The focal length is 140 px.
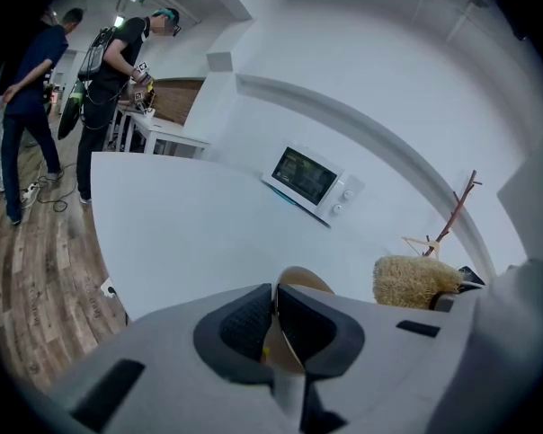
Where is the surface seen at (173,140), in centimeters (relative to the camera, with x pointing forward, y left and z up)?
(77.0, 70.1, 54.6)

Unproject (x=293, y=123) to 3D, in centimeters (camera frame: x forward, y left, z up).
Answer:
(98.4, -17.9, 77.3)

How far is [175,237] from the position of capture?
162 millimetres

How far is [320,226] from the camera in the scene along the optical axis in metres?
0.548

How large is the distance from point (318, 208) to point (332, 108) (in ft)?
2.896

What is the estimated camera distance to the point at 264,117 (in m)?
1.060

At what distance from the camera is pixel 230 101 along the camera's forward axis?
1.104 meters

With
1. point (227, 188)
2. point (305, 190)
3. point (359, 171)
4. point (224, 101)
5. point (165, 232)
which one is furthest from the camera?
point (224, 101)

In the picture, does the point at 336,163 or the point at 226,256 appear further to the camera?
the point at 336,163

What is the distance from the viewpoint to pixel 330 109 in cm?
85.3

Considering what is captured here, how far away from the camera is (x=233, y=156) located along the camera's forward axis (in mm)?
1241

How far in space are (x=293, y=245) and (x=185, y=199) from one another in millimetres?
251

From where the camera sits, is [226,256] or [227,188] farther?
[227,188]

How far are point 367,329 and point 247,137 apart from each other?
54.63 inches

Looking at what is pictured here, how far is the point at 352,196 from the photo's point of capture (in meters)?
0.516

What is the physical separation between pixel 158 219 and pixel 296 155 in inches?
22.77

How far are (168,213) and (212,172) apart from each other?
12.08 inches

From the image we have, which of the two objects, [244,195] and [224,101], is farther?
[224,101]

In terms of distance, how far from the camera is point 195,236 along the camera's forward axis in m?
0.184

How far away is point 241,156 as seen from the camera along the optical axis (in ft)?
3.965

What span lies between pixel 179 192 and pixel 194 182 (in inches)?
3.12

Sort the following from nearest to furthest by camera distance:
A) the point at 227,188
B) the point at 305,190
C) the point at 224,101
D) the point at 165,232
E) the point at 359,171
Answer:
1. the point at 165,232
2. the point at 227,188
3. the point at 305,190
4. the point at 359,171
5. the point at 224,101

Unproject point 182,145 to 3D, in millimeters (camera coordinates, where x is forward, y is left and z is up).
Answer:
(1274, 999, 814)
